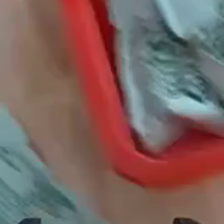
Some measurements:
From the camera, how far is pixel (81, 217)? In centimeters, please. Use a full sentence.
The camera sees pixel (81, 217) at a depth of 11.6 centimeters.
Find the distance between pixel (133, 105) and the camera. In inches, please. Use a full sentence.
In camera coordinates, pixel (133, 105) has a depth of 4.9 inches.
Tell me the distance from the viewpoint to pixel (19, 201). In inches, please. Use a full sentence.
The camera is separated from pixel (19, 201) by 4.7 inches.
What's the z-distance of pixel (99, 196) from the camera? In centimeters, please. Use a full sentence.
The distance from the camera to pixel (99, 196) is 12.7 centimeters.
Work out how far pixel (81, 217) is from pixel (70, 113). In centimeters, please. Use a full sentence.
Measured in 3D, the distance from pixel (81, 217) to pixel (70, 113) is 3.4 centimeters.
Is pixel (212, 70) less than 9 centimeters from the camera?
nope
